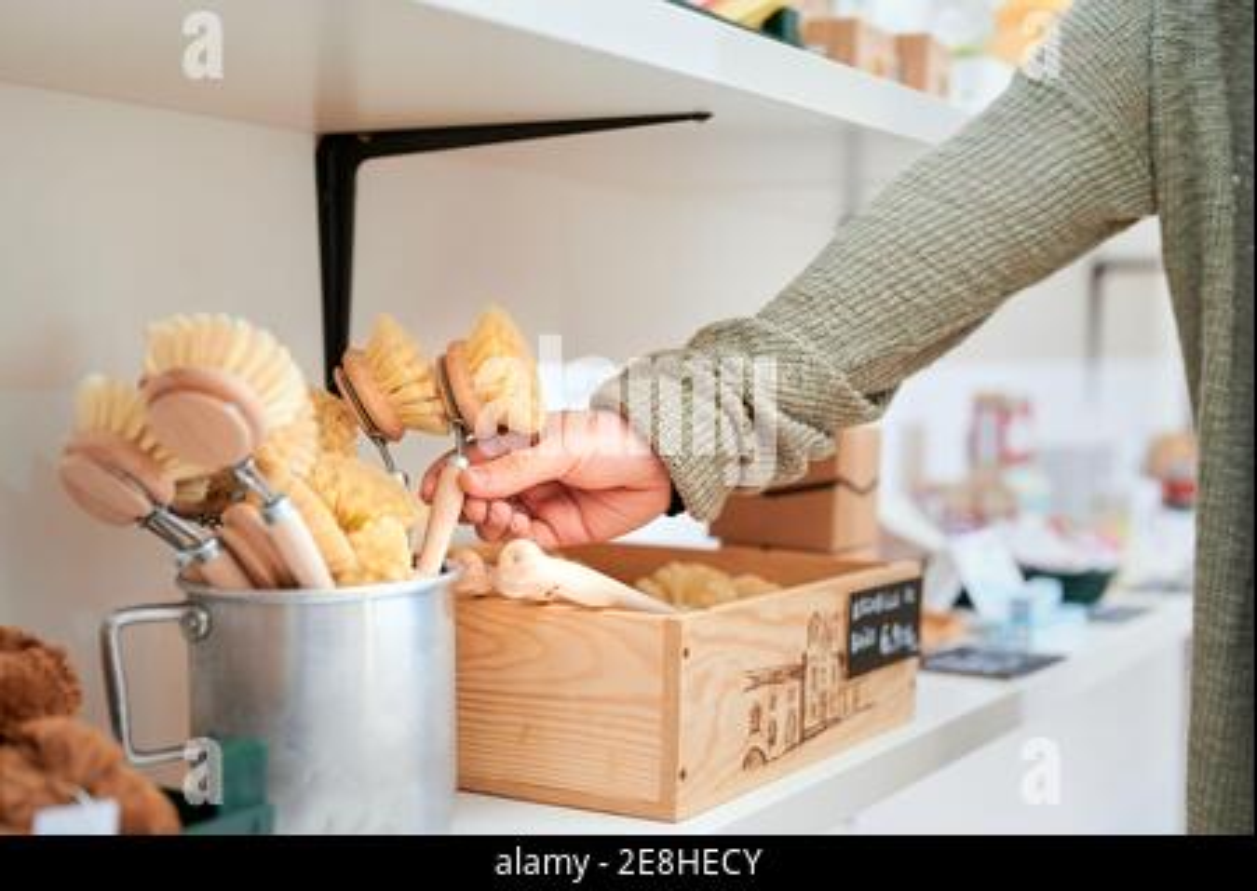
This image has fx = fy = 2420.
Side to side, the width of the metal pot seen at (319,696) is about 11.5 cm.
From where the picture was taken, the wooden crate seen at (682,685) is about 121.1 cm away.
For the round scrub brush seen at (230,414), the width is 6.5 cm.
At its longest, the metal pot seen at (319,696) measures roughly 16.5 cm.
Taking depth into account, the metal pot seen at (319,696) and the wooden crate seen at (682,685) are 21.5 cm apart.
